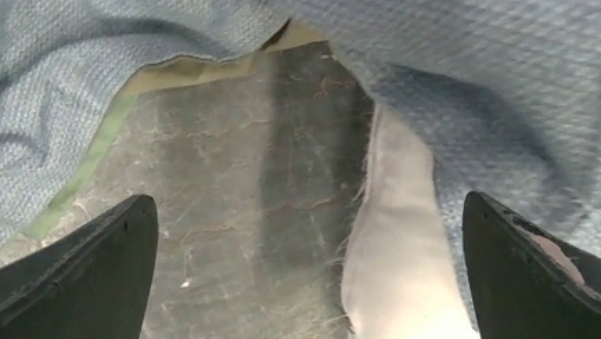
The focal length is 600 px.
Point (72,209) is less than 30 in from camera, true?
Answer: Yes.
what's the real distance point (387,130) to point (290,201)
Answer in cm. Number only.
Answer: 11.1
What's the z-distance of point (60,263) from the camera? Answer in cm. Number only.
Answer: 10.1
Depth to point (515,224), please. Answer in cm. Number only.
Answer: 11.8
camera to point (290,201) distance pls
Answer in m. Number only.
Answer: 0.348
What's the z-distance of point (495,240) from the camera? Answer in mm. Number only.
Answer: 124
